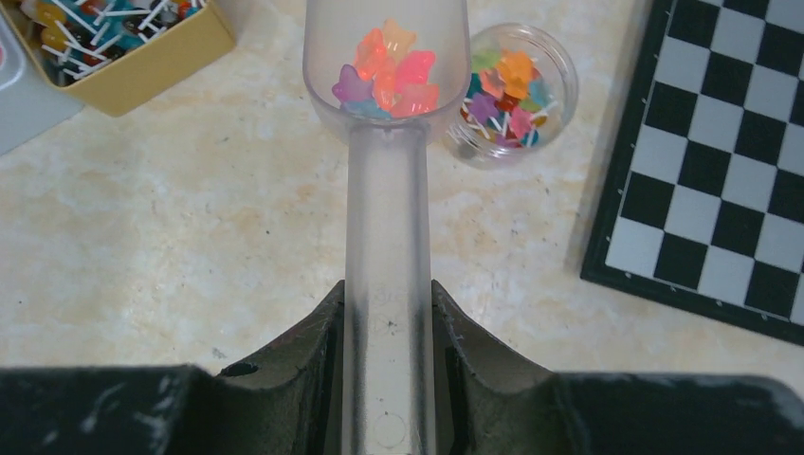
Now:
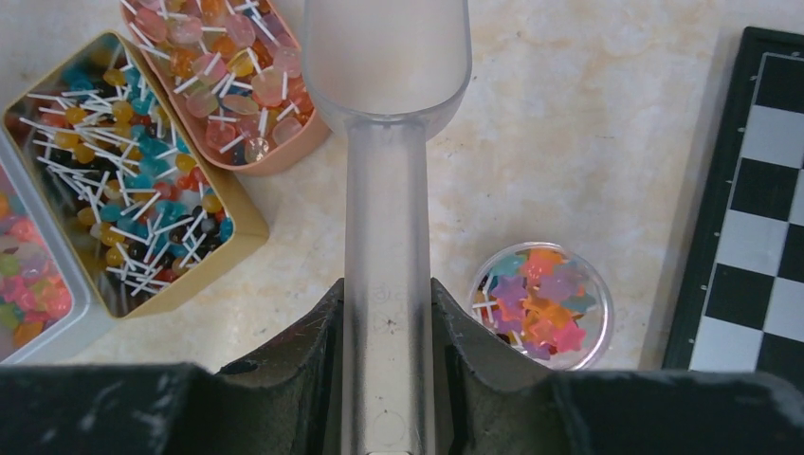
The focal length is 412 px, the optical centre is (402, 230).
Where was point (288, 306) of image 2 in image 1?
[255, 115]
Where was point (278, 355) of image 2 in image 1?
on the gripper
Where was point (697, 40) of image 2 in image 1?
out of view
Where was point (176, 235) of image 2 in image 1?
[131, 23]
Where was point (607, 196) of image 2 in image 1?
[565, 29]
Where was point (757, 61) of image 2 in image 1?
out of view
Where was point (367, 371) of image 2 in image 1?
moved
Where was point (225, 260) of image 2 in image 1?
[190, 48]
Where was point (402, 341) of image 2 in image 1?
moved
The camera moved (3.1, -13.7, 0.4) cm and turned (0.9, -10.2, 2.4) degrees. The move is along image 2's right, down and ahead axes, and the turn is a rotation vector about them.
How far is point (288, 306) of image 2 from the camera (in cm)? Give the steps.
Same point in image 1: (255, 115)
Lens distortion: small
With the camera's turn undone = (255, 115) rotated by (-0.9, 10.2, -2.4) degrees = (330, 132)
Disparity in y = 132 − 306 = -174 px
Pixels from centre = 132 − 230 = -98 px
Depth = (focal length × move down − pixels from centre × move ahead) ÷ disparity = (412 × (-13.7) − (-98) × 0.4) ÷ (-174) = (-5644.4 − (-39.2)) ÷ (-174) = -5605.2 ÷ (-174) = 32.2 cm
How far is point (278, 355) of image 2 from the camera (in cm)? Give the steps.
Same point in image 1: it moves with the camera, so can't triangulate
Depth ≈ 8.1 cm
